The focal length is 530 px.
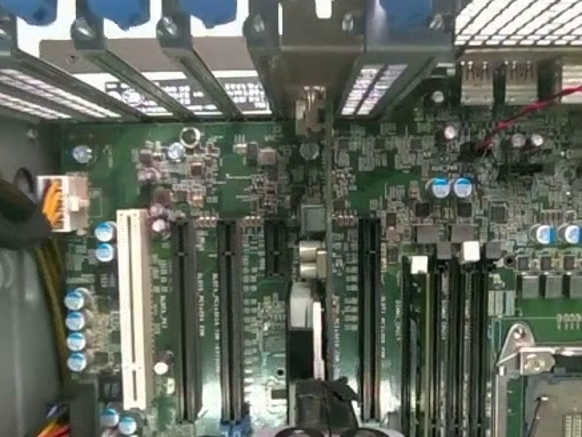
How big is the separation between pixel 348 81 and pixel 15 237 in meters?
0.123

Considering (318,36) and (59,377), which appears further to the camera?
(59,377)

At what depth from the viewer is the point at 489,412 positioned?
0.761 feet

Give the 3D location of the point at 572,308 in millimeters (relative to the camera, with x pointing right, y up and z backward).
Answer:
(126, -40, -230)

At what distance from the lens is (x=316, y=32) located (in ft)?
0.398

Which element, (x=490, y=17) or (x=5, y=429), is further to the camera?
(x=5, y=429)

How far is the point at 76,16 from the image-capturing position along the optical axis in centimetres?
12.1

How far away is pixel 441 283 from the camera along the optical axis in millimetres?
227

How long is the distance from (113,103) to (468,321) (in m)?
0.172

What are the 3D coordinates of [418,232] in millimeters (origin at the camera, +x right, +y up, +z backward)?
(56, -6, -229)

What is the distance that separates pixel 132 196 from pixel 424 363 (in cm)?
14.9

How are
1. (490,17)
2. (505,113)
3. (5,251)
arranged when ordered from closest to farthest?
1. (490,17)
2. (5,251)
3. (505,113)

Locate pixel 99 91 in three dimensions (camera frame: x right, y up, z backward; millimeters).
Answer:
(-63, 42, -173)

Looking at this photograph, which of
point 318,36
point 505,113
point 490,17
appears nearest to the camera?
point 318,36

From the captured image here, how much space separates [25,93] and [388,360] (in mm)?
177

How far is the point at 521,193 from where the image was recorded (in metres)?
0.229

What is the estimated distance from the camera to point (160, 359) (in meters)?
0.232

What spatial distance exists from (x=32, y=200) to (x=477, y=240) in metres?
0.192

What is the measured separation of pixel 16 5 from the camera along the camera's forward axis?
11.3 centimetres

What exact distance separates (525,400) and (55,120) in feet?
0.783

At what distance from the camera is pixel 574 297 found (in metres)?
0.224

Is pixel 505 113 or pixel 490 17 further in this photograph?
pixel 505 113

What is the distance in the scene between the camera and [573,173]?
0.229 metres
